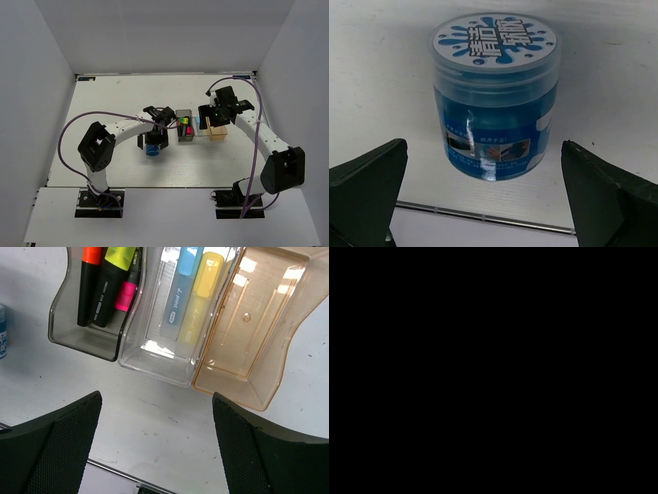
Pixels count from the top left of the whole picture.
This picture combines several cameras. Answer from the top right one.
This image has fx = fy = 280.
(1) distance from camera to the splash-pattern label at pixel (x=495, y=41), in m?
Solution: 0.13 m
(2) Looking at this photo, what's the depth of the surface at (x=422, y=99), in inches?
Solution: 8 in
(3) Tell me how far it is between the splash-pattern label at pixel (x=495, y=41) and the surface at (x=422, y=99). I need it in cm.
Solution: 10 cm
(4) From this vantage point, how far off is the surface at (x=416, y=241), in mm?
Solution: 363 mm
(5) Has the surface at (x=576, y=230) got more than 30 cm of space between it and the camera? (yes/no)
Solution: no
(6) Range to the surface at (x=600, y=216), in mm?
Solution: 96 mm
